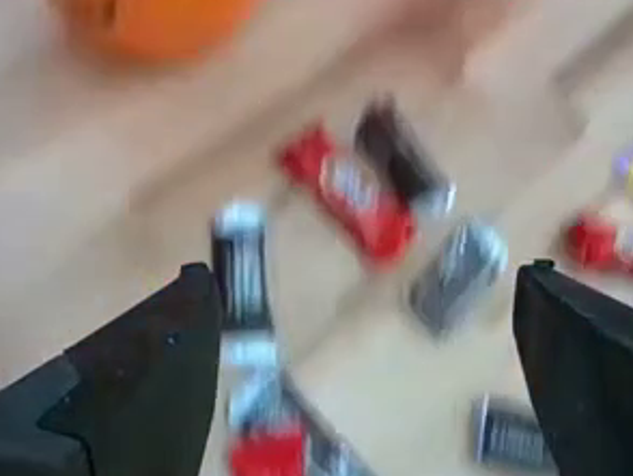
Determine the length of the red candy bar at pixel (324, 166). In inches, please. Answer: Approximately 3.3 in.
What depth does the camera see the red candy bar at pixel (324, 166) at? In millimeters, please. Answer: Approximately 382 mm.
